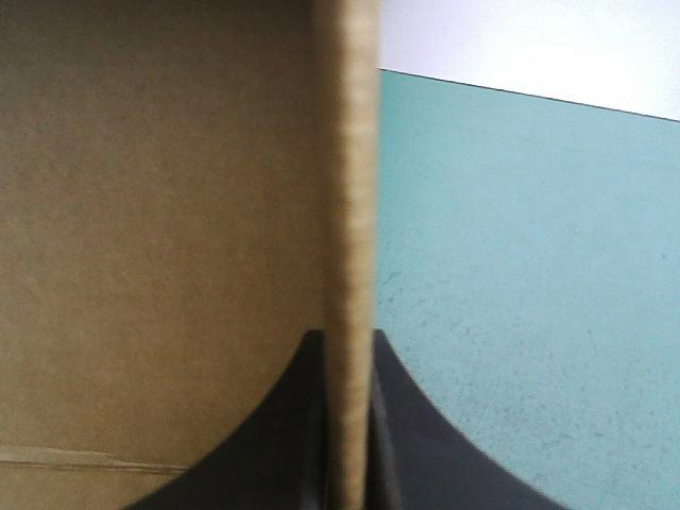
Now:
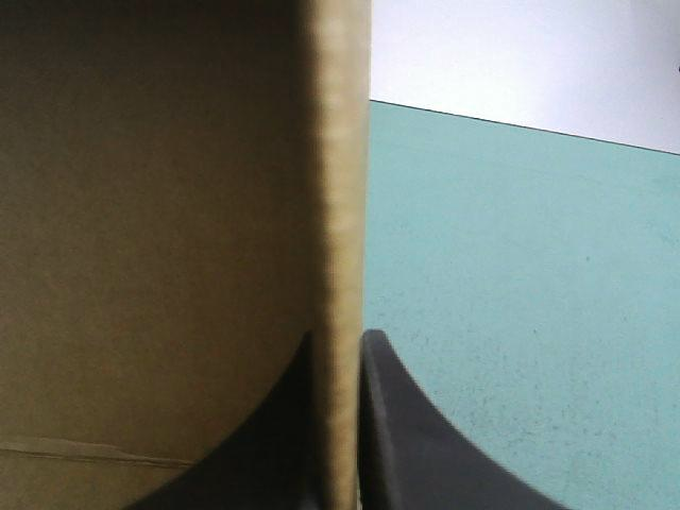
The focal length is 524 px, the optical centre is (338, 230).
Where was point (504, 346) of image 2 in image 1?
[551, 344]
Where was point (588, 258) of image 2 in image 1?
[664, 255]
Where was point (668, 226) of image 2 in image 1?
out of view
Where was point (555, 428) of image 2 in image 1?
[598, 435]
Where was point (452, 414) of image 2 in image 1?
[484, 408]
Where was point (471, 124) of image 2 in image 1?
[545, 104]
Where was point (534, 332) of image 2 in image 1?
[589, 331]
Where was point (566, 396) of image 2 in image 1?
[616, 403]
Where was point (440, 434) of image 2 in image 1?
on the gripper
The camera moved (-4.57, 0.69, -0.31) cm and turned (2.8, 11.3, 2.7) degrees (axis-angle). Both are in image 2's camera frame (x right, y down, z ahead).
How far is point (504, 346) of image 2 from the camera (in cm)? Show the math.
In image 1: (551, 344)
Lens distortion: small
With the camera's turn undone = (551, 344) rotated by (-2.8, -11.3, -2.7) degrees = (445, 356)
Disparity in x = 445 - 504 = -59 px
Pixels from centre = 445 - 338 = 107 px
Depth = (focal length * move right - pixels from centre * move ahead) / disparity = (524 * (-4.57) - 107 * (-0.31)) / (-59) = (-2394.68 - (-33.17)) / (-59) = -2361.51 / (-59) = 40.0 cm
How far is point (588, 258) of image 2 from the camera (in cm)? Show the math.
In image 1: (664, 255)
Lens distortion: small
With the camera's turn undone = (664, 255) rotated by (-2.8, -11.3, -2.7) degrees = (537, 266)
Disparity in x = 537 - 588 = -51 px
Pixels from centre = 537 - 338 = 199 px
Depth = (focal length * move right - pixels from centre * move ahead) / disparity = (524 * (-4.57) - 199 * (-0.31)) / (-51) = (-2394.68 - (-61.69)) / (-51) = -2332.99 / (-51) = 45.7 cm
